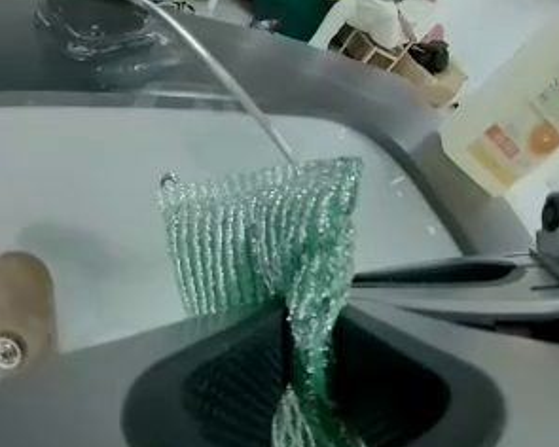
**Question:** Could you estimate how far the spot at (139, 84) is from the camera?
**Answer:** About 11.6 cm.

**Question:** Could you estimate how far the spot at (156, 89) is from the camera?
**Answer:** About 12.0 cm.

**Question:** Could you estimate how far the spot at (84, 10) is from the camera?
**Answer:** About 9.0 cm.

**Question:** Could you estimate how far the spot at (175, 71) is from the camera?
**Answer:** About 13.1 cm.

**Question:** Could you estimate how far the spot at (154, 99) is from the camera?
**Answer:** About 12.2 cm.

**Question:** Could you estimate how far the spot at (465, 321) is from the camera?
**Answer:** About 8.9 cm.

